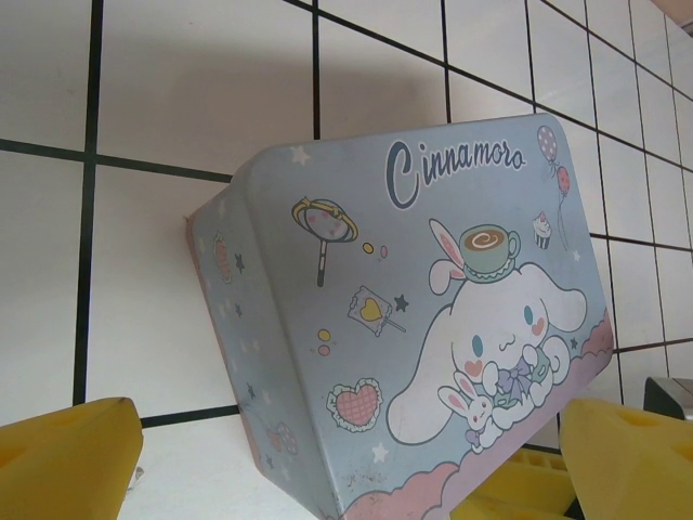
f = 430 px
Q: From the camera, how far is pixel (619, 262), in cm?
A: 38.9cm
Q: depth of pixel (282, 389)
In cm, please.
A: 12.9cm
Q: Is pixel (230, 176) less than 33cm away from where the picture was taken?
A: yes
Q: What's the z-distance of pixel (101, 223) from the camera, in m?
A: 0.160m
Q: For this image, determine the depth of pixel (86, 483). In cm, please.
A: 7.7cm
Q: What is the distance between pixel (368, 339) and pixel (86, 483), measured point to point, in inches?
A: 3.1in
